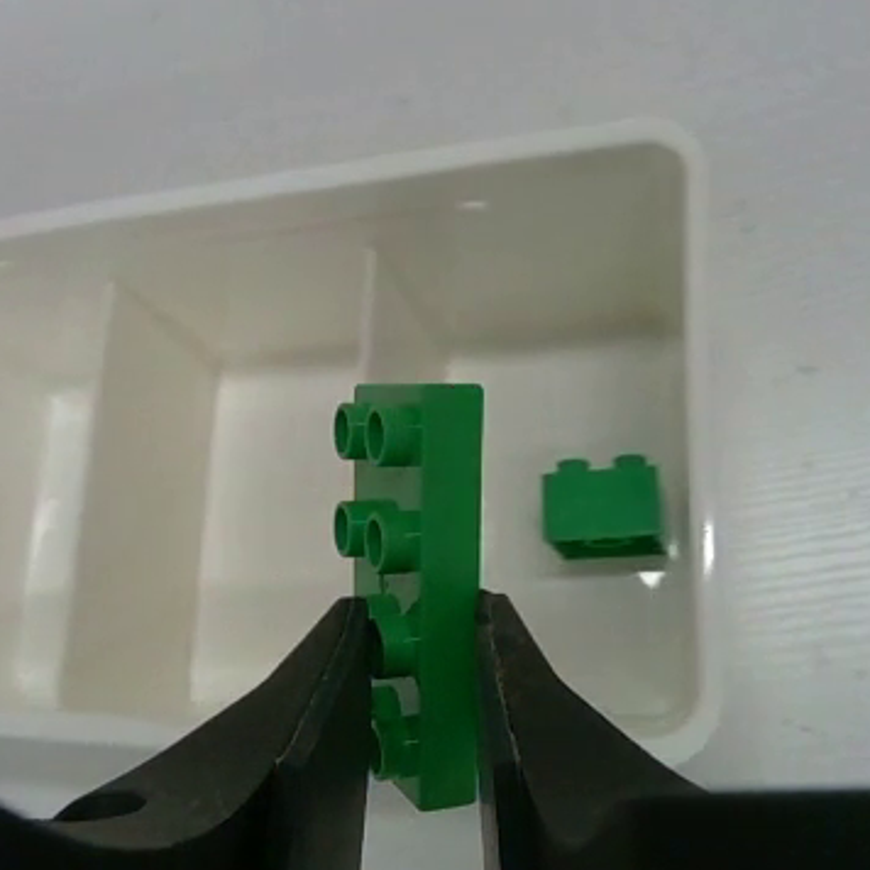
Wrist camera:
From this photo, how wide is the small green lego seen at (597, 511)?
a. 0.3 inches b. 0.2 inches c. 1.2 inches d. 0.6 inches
c. 1.2 inches
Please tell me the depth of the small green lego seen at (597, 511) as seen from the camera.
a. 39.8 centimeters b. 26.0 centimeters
b. 26.0 centimeters
